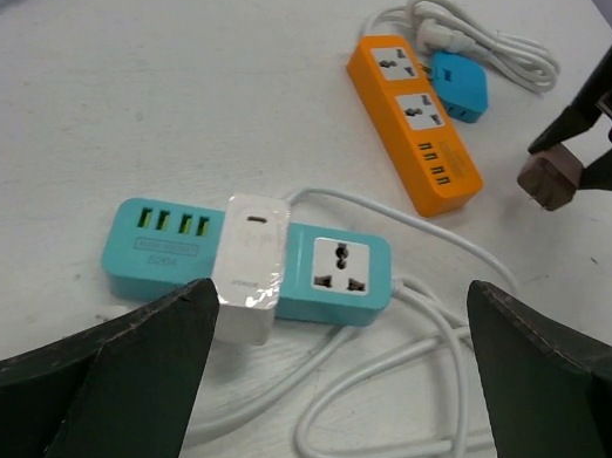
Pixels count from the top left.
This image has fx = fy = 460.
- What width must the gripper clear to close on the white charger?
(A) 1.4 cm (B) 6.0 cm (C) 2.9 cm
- C
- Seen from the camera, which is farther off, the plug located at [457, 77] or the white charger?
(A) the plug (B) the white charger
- A
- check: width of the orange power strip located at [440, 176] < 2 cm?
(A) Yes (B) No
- B
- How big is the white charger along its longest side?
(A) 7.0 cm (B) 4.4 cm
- A
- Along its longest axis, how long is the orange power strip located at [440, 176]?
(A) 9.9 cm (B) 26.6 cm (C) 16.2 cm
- C
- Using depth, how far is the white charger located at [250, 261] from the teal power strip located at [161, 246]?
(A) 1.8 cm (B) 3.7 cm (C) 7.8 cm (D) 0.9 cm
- C
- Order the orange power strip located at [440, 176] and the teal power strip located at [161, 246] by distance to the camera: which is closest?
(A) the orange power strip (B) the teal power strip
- B
